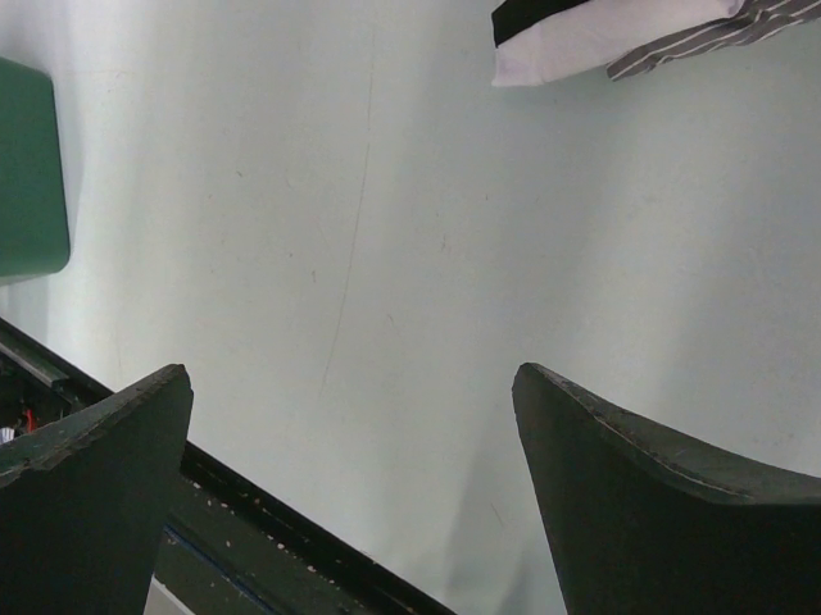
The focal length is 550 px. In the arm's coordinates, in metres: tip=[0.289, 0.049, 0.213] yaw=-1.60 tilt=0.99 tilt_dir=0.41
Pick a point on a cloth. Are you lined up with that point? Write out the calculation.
Cloth: pixel (586, 35)
Where the gripper would land, going straight down: (544, 331)
Gap right in the image ~ 0.029 m
Gap up in the image ~ 0.147 m
Image right, in the arm's axes = (cos(yaw), sin(yaw)) = (cos(-1.60), sin(-1.60)) = (-0.029, -1.000)
Image up, in the arm's axes = (-sin(yaw), cos(yaw)) = (1.000, -0.029)
Move = gap right * image right + gap up * image up = 0.029 * (-0.029, -1.000) + 0.147 * (1.000, -0.029) = (0.146, -0.033) m
Target = tip + move = (0.289, 0.049) + (0.146, -0.033) = (0.435, 0.016) m
Distance to move = sqrt(0.146**2 + (-0.033)**2) = 0.150 m
Lined up (within 0.02 m)? 0.150 >= 0.02, so no
